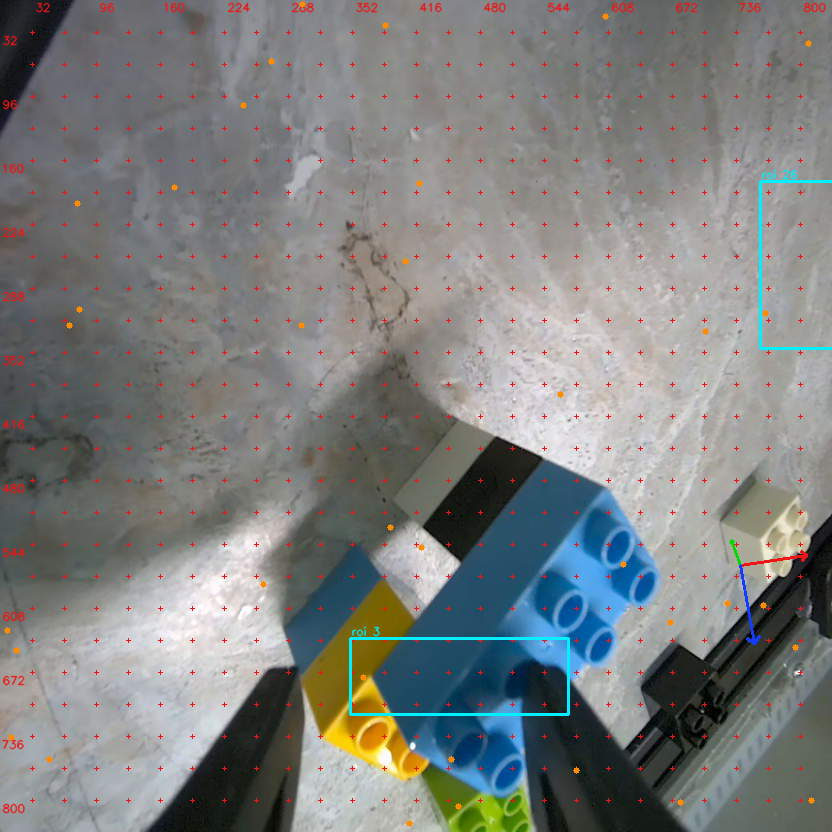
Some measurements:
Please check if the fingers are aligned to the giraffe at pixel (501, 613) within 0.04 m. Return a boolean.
true

